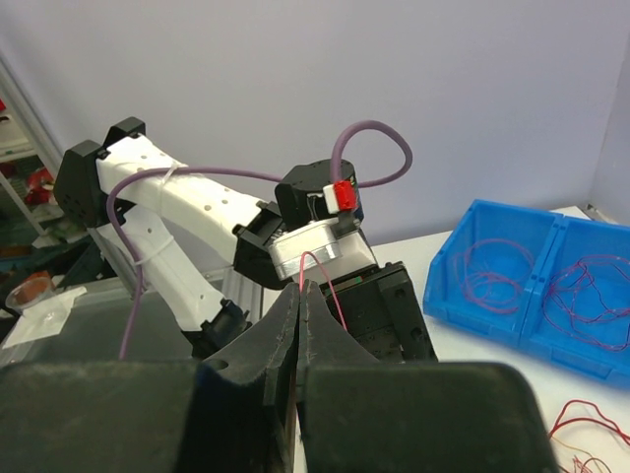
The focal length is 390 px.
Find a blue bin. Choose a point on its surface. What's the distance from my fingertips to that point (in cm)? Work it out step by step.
Where the fingertips would meet: at (303, 289), depth: about 14.9 cm
Blue bin: at (510, 232), depth: about 72.2 cm
Forward = object depth - fingertip depth = 72.2 - 14.9 = 57.3 cm
Right of the fingertips: about 36.6 cm
Down from the fingertips: about -3.3 cm
Distance = sqrt(forward^2 + right^2 + down^2) = sqrt(57.3^2 + 36.6^2 + (-3.3)^2) = 68.1 cm
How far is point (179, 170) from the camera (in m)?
0.41
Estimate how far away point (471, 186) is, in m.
0.82
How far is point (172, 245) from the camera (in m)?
0.53
